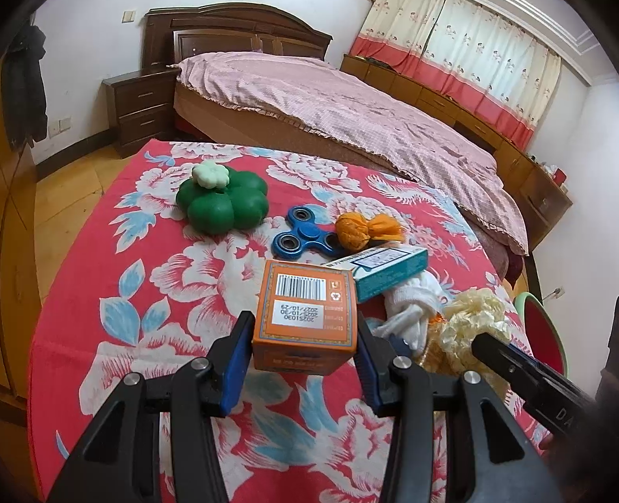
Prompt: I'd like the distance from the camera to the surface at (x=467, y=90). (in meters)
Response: 2.039

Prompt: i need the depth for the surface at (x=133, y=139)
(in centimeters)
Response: 107.0

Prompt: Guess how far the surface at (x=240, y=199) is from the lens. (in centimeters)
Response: 21.5

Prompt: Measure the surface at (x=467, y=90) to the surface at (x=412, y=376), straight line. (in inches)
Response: 136.1

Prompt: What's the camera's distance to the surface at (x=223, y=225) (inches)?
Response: 8.0

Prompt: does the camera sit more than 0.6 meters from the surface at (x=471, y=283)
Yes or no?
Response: no

